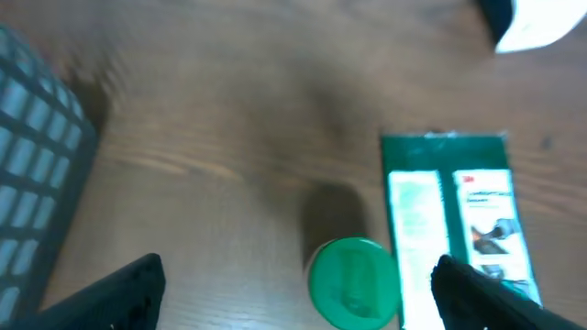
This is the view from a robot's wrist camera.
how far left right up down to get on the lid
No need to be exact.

The offset is 2in right and 4in down.

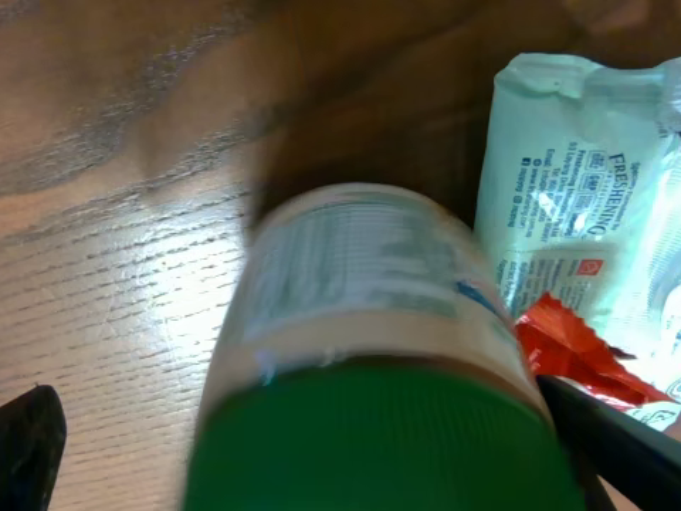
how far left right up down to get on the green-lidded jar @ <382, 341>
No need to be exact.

The offset is 1in right and 1in up.

